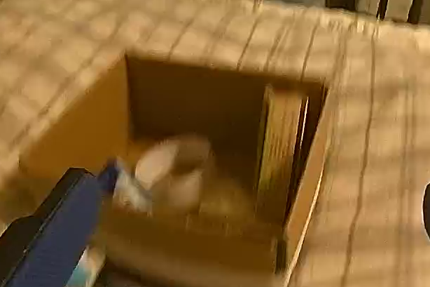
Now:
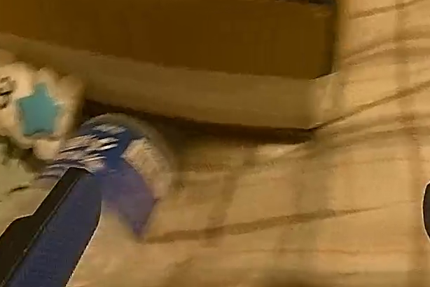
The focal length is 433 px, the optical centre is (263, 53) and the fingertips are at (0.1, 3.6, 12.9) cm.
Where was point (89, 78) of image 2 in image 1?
[111, 249]
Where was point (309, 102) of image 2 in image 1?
out of view
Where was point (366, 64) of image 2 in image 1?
[323, 250]
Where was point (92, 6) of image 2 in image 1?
[119, 216]
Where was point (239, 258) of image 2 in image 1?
out of view
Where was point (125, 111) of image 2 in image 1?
[136, 274]
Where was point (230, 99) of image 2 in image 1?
[212, 281]
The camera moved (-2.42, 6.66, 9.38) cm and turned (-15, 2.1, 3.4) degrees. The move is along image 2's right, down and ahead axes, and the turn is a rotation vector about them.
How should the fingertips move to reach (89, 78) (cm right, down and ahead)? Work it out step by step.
In image 1: (111, 249)
Lens distortion: too large to triangulate
Estimated depth ≈ 23.3 cm
Right of the camera ≈ -9.9 cm
Down from the camera ≈ 1.4 cm
Offset = (right, down, depth) - fingertips = (-9.9, 1.4, 23.3) - (0.1, 3.6, 12.9) = (-10.0, -2.2, 10.4) cm
Between the fingers? no
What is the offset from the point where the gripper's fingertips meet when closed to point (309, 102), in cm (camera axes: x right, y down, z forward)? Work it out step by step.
In image 1: out of view, so can't triangulate
Estimated depth ≈ 22.2 cm
Right of the camera = (x - centre x) * depth / focal length = (309 - 263) * 22.2 / 433 = 2.4 cm
Down from the camera = (y - centre y) * depth / focal length = (102 - 53) * 22.2 / 433 = 2.5 cm
Offset = (right, down, depth) - fingertips = (2.4, 2.5, 22.2) - (0.1, 3.6, 12.9) = (2.3, -1.1, 9.3) cm
Between the fingers? no
